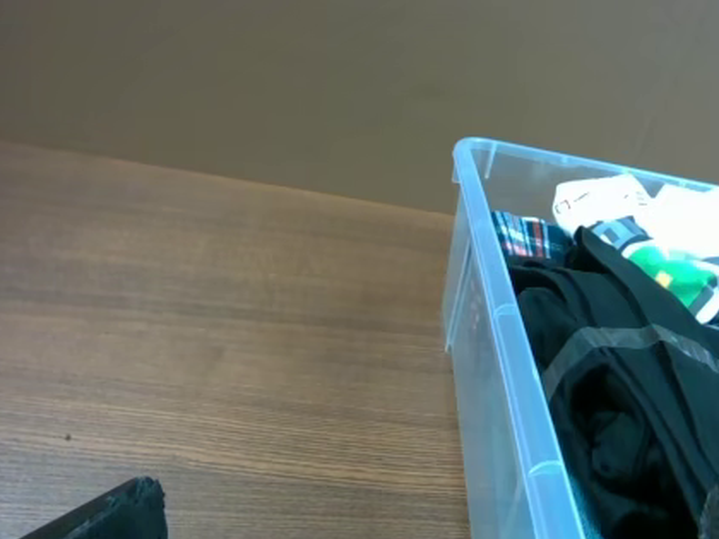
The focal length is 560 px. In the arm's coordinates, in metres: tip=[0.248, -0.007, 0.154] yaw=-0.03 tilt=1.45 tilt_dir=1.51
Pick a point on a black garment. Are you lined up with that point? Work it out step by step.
Black garment: pixel (694, 402)
Spot straight below the gripper: below the picture
Error right in the picture ≈ 0.102 m
Error up in the picture ≈ 0.085 m
Picture right, in the arm's axes = (cos(yaw), sin(yaw)) = (cos(-0.03), sin(-0.03)) = (1.000, -0.030)
Picture up, in the arm's axes = (-sin(yaw), cos(yaw)) = (0.030, 1.000)
Move = error right * picture right + error up * picture up = 0.102 * (1.000, -0.030) + 0.085 * (0.030, 1.000) = (0.105, 0.082) m
Target = tip + move = (0.248, -0.007) + (0.105, 0.082) = (0.353, 0.075) m
Distance to move = sqrt(0.105^2 + 0.082^2) = 0.133 m
Lined up (within 0.02 m)? 0.133 >= 0.02, so no
